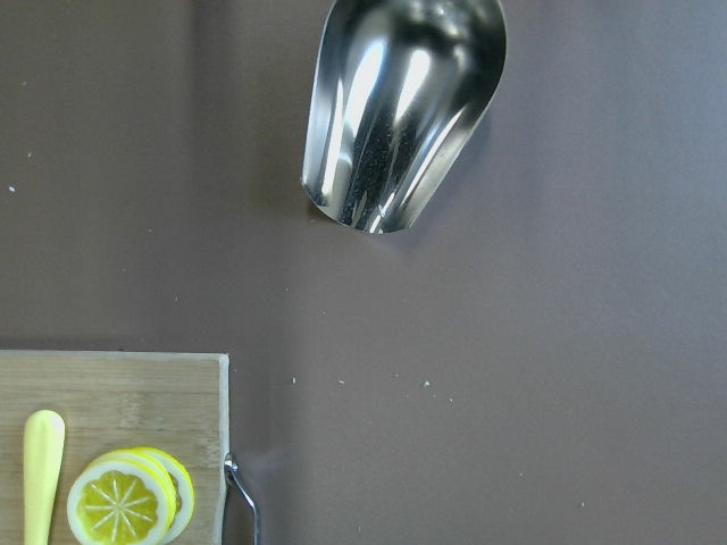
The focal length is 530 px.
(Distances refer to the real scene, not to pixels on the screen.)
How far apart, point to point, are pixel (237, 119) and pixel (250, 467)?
211 mm

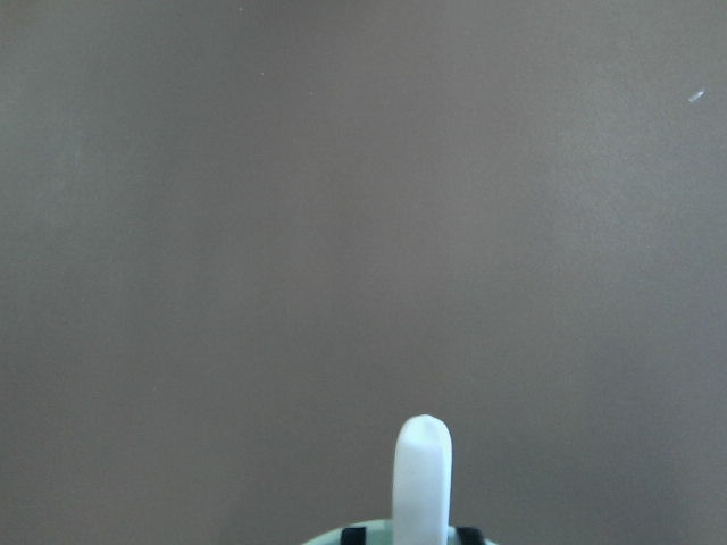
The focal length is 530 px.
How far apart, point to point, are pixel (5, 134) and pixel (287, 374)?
264 mm

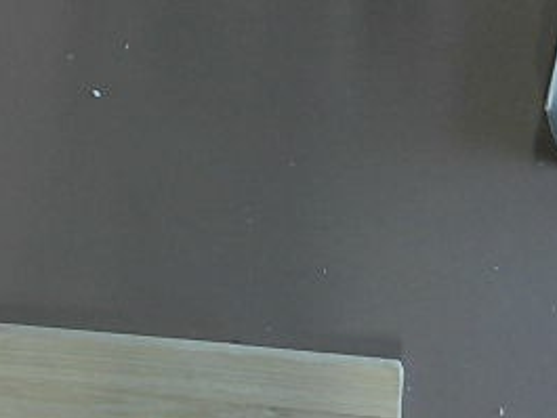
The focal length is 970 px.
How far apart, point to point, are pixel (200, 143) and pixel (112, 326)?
83 mm

